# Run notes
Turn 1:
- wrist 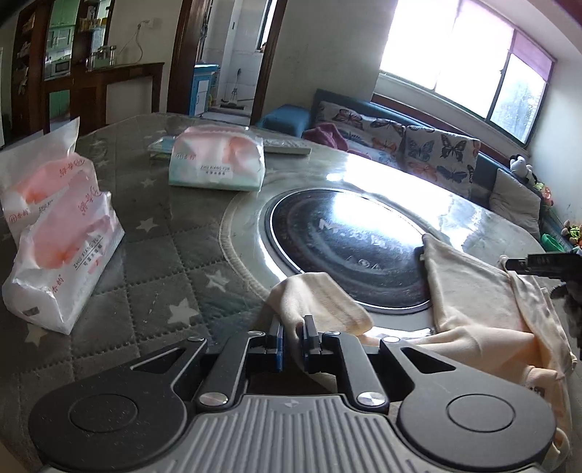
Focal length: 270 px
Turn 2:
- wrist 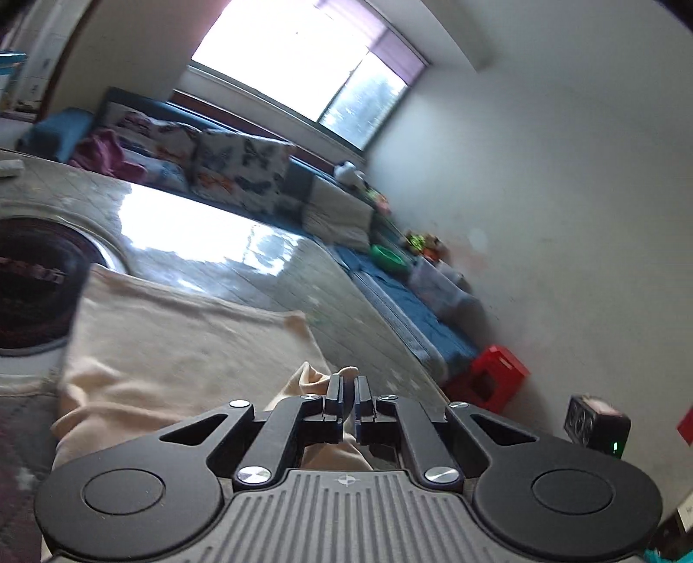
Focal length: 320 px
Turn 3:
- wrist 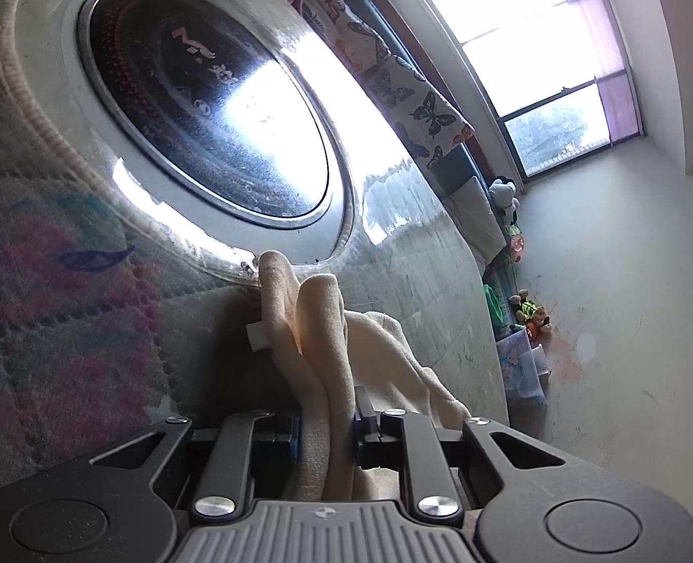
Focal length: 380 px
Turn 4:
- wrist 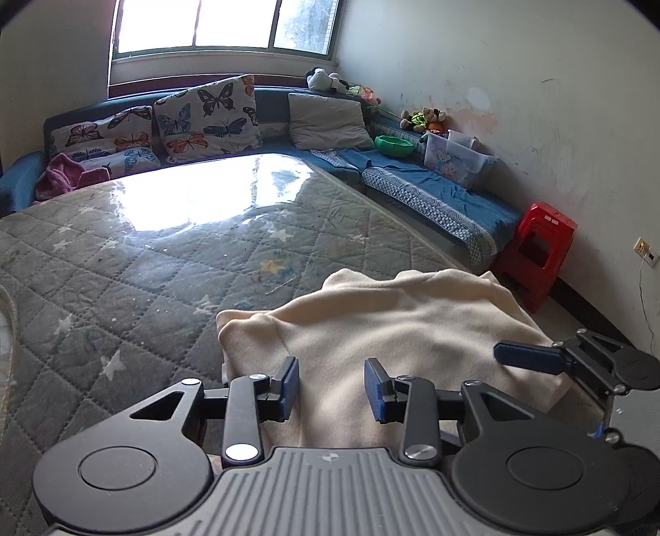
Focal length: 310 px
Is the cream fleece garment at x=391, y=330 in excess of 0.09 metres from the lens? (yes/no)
Yes.

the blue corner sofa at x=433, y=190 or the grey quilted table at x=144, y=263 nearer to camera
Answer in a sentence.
Between the blue corner sofa at x=433, y=190 and the grey quilted table at x=144, y=263, the lens is nearest to the grey quilted table.

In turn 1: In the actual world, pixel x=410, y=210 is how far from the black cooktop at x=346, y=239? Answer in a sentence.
Pixel x=410, y=210 and the black cooktop at x=346, y=239 sit about 0.184 metres from each other.

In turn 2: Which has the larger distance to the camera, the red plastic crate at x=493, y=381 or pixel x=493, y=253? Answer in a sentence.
In terms of distance to the camera, between the red plastic crate at x=493, y=381 and pixel x=493, y=253 the larger belongs to pixel x=493, y=253.

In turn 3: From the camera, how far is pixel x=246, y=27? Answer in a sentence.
Pixel x=246, y=27 has a depth from the camera of 0.309 metres.

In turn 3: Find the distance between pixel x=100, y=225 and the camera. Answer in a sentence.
Pixel x=100, y=225 sits 0.123 metres from the camera.

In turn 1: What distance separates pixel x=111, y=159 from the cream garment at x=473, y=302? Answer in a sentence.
Measured in 3D, the distance from pixel x=111, y=159 to the cream garment at x=473, y=302 is 0.552 metres.

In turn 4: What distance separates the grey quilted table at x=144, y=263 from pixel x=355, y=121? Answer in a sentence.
The real-world distance between the grey quilted table at x=144, y=263 and pixel x=355, y=121 is approximately 2.080 metres.

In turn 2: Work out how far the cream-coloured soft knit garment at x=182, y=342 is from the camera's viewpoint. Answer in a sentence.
The distance from the camera to the cream-coloured soft knit garment at x=182, y=342 is 0.277 metres.

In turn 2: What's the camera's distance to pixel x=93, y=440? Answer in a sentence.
Relative to the camera, pixel x=93, y=440 sits at a depth of 0.145 metres.

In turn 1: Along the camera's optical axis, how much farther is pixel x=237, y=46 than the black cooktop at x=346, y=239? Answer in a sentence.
Behind the black cooktop at x=346, y=239, at a greater camera distance, sits pixel x=237, y=46, by 2.826 metres.

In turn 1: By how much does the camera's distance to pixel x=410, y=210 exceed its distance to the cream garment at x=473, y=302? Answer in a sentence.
Depth-wise, pixel x=410, y=210 exceeds the cream garment at x=473, y=302 by 0.159 metres.

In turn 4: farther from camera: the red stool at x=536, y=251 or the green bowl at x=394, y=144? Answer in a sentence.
From the camera's viewpoint, the farther of the red stool at x=536, y=251 and the green bowl at x=394, y=144 is the green bowl.

